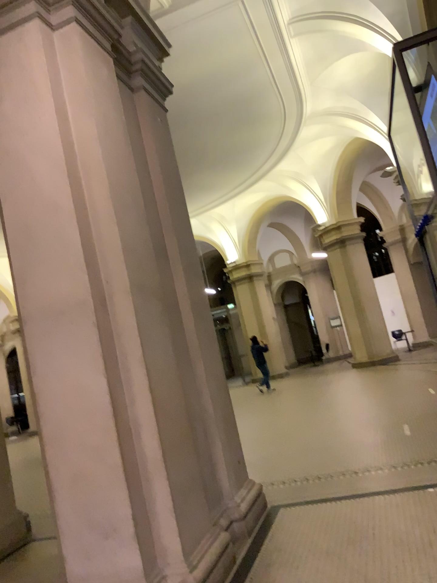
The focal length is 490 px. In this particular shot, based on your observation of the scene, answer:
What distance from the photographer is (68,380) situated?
3053 mm

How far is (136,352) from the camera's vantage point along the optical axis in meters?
3.10

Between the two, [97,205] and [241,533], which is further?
[241,533]

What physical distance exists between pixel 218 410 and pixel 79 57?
118 inches

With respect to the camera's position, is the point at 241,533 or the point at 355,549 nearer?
the point at 355,549

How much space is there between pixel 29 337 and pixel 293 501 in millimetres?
2787

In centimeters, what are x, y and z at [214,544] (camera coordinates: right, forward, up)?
(-2, 314, -167)

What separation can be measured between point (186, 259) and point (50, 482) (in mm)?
2120

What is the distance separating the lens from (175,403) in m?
3.36

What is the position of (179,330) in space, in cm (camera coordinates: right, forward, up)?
(-30, 392, -36)

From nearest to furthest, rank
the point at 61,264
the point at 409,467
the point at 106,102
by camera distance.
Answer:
the point at 61,264 → the point at 106,102 → the point at 409,467

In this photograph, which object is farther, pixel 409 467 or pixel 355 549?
pixel 409 467

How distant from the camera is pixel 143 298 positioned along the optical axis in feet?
10.7

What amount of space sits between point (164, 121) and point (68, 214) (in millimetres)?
2042

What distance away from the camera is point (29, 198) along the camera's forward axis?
324 cm

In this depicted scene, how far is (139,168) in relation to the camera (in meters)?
3.85

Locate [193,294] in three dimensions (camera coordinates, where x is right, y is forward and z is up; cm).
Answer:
(-21, 430, -8)

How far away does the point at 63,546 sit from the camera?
2.97 metres

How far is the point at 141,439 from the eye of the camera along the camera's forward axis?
118 inches

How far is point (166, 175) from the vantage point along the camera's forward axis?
4426 millimetres

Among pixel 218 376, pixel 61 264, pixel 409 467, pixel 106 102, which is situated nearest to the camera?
pixel 61 264

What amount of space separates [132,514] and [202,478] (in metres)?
0.72

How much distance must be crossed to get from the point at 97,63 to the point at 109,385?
231cm
